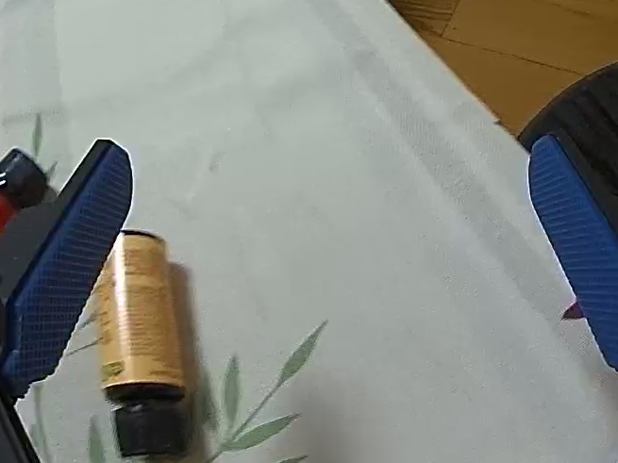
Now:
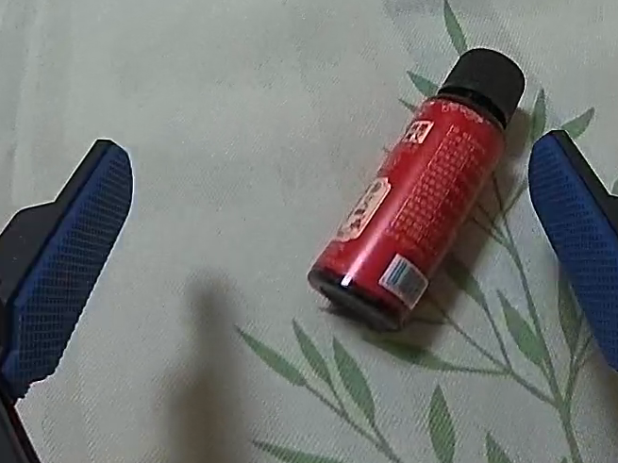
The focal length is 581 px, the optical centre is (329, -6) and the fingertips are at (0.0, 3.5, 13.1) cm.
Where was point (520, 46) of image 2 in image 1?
[71, 148]
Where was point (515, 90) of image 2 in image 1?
[31, 180]
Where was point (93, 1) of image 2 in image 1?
out of view
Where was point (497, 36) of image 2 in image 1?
[60, 140]
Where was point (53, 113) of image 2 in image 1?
out of view
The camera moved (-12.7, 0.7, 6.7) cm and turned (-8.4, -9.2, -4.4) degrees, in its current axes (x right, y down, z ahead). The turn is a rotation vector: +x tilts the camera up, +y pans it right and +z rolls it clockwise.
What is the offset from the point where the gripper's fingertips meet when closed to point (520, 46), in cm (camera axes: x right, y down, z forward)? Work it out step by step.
Match in image 1: (71, 148)
Lens distortion: too large to triangulate
Estimated depth ≈ 16.2 cm
Right of the camera ≈ 5.5 cm
Down from the camera ≈ 1.5 cm
From the fingertips = (right, down, depth) - fingertips = (5.5, 1.5, 16.2) - (0.0, 3.5, 13.1) = (5.5, -2.0, 3.1) cm
Would the fingertips close on that exact spot? no
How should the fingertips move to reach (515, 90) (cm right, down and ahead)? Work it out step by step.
Match in image 1: (31, 180)
Lens distortion: too large to triangulate
Estimated depth ≈ 13.7 cm
Right of the camera ≈ 4.6 cm
Down from the camera ≈ 2.4 cm
From the fingertips = (right, down, depth) - fingertips = (4.6, 2.4, 13.7) - (0.0, 3.5, 13.1) = (4.6, -1.1, 0.6) cm
Would the fingertips close on that exact spot? maybe
